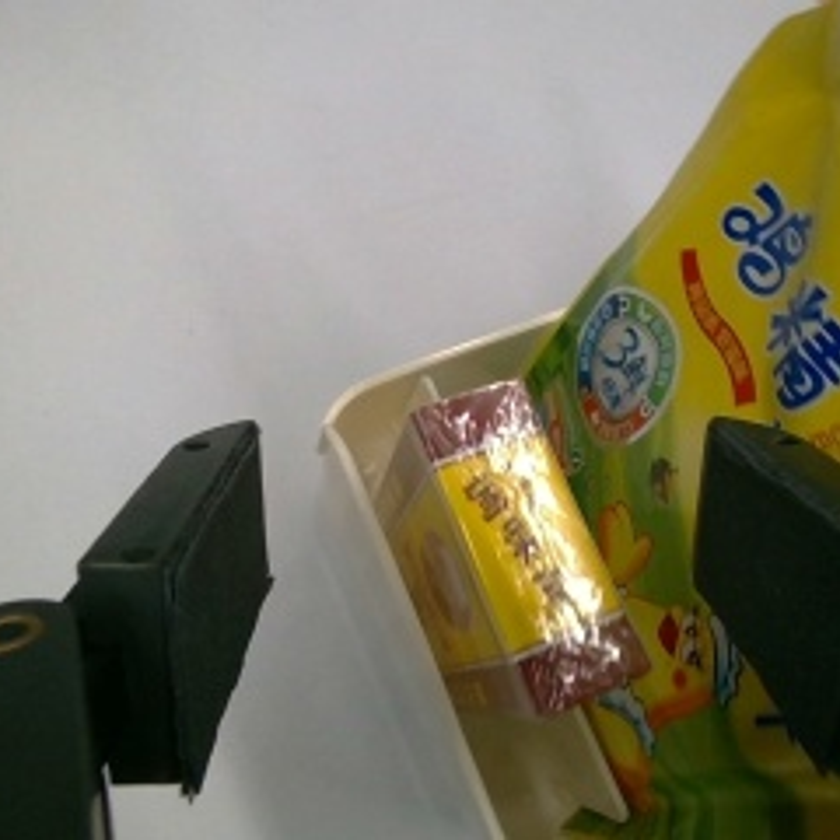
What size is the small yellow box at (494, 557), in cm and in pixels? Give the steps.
Actual size ~ 6.0 cm
Endpoints: (420, 396), (564, 707)
Size in pixels = sqrt((564 - 420)**2 + (707 - 396)**2) = 343 px
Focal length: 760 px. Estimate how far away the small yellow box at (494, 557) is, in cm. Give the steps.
Depth = focal length * actual size / size in pixels = 760 * 6.0 / 343 = 13.3 cm
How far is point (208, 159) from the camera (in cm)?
30.1
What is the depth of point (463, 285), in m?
0.30
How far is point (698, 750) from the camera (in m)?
0.15
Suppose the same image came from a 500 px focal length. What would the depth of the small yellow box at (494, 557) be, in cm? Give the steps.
Depth = focal length * actual size / size in pixels = 500 * 6.0 / 343 = 8.7 cm
